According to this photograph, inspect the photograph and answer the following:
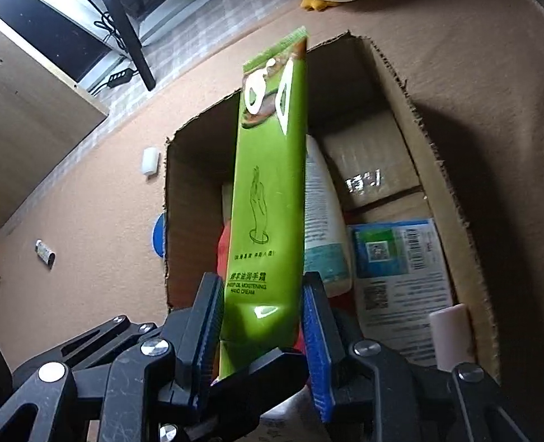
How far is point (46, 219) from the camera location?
1.747ft

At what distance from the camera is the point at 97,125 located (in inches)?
20.24

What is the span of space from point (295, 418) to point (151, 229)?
10.17 inches

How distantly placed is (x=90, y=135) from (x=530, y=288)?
2.020 feet

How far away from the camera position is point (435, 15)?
23.3 cm

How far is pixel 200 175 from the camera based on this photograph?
0.279 metres

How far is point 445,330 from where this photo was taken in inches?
5.90

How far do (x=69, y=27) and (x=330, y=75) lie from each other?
532mm

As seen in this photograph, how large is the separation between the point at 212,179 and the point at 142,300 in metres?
0.144

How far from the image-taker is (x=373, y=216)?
8.63 inches

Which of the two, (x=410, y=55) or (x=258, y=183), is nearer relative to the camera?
(x=258, y=183)

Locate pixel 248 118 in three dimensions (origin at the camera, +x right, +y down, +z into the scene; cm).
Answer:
(-1.0, -4.5, 14.7)

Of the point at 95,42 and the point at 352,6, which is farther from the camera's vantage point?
the point at 95,42

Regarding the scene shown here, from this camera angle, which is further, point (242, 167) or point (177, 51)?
point (177, 51)

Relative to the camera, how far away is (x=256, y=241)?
12.8 cm

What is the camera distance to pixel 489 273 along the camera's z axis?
0.565 feet

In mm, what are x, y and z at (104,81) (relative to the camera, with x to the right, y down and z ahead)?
(-316, -260, 559)
